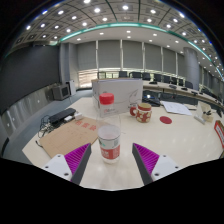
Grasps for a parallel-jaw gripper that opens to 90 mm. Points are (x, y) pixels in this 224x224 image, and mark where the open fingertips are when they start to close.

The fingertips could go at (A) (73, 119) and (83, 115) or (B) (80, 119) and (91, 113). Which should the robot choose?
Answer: A

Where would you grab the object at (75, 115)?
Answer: [[72, 121], [83, 115]]

